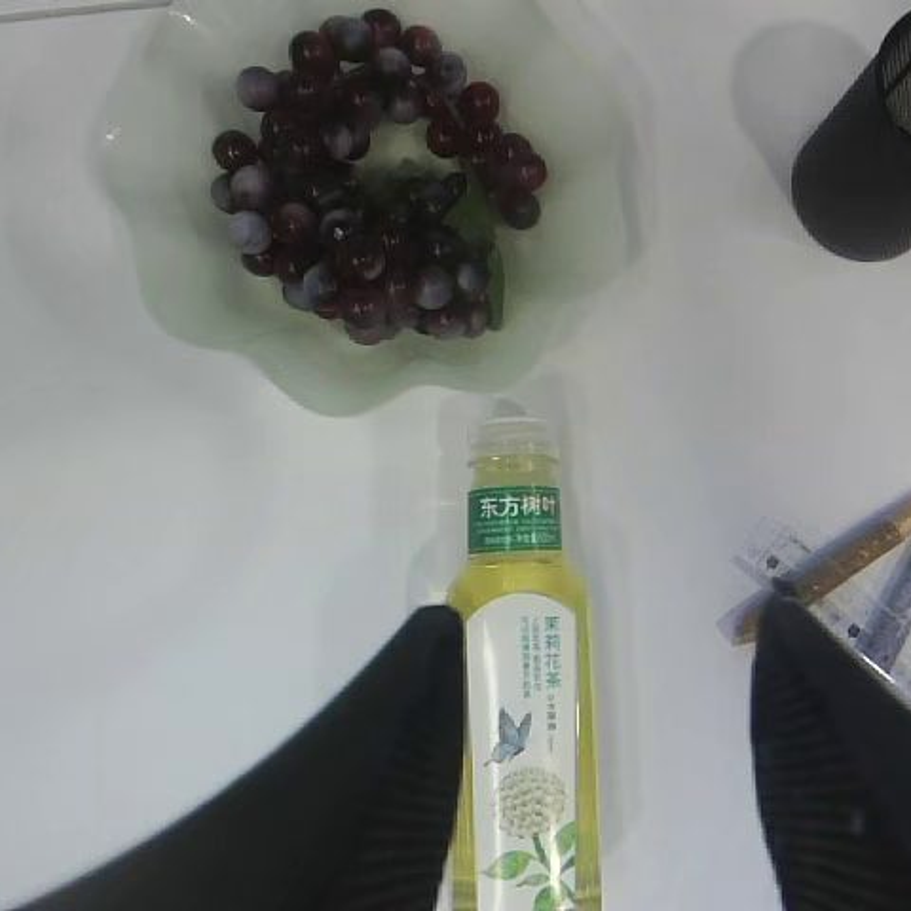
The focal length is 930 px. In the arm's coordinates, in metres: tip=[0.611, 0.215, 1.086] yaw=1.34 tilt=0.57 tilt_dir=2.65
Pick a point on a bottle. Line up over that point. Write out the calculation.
Bottle: pixel (526, 839)
Spot straight below the gripper: (492, 618)
Offset right in the picture ≈ 0.016 m
Offset up in the picture ≈ -0.081 m
Picture right, in the arm's axes = (cos(yaw), sin(yaw)) = (cos(1.34), sin(1.34)) = (0.229, 0.973)
Picture up, in the arm's axes = (-sin(yaw), cos(yaw)) = (-0.973, 0.229)
Move = offset right × picture right + offset up × picture up = 0.016 × (0.229, 0.973) + (-0.081) × (-0.973, 0.229) = (0.082, -0.003) m
New position = tip + move = (0.611, 0.215) + (0.082, -0.003) = (0.693, 0.212) m
Distance to move = √(0.082² + (-0.003)²) = 0.082 m
Already lined up (within 0.02 m)? 0.082 ≥ 0.02, so no
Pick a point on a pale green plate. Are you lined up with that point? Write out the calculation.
Pale green plate: pixel (171, 103)
Spot straight below the gripper: (492, 618)
Offset right in the picture ≈ -0.141 m
Offset up in the picture ≈ 0.214 m
Picture right, in the arm's axes = (cos(yaw), sin(yaw)) = (cos(1.34), sin(1.34)) = (0.229, 0.973)
Picture up, in the arm's axes = (-sin(yaw), cos(yaw)) = (-0.973, 0.229)
Move = offset right × picture right + offset up × picture up = -0.141 × (0.229, 0.973) + 0.214 × (-0.973, 0.229) = (-0.241, -0.088) m
New position = tip + move = (0.611, 0.215) + (-0.241, -0.088) = (0.370, 0.127) m
Distance to move = √((-0.241)² + (-0.088)²) = 0.257 m
Lined up (within 0.02 m)? 0.257 ≥ 0.02, so no
